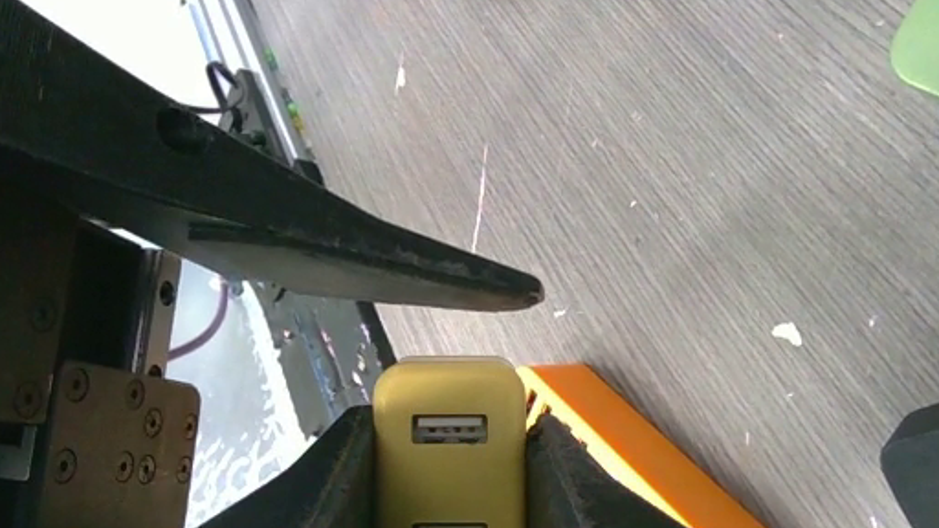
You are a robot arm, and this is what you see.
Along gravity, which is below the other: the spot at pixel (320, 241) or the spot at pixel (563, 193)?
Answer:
The spot at pixel (563, 193)
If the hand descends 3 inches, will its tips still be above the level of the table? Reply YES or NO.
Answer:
YES
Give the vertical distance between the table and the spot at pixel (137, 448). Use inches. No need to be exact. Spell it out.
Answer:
Seven inches
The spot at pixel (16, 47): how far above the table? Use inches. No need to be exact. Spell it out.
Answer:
Nine inches
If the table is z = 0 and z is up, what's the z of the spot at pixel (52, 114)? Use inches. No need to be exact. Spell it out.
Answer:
Eight inches
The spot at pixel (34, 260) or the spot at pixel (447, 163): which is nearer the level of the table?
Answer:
The spot at pixel (447, 163)
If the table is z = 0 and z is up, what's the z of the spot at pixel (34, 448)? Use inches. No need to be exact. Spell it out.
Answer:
Eight inches
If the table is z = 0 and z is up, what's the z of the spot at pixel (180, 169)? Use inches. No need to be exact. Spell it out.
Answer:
Eight inches
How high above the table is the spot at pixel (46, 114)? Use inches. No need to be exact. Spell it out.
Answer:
Eight inches
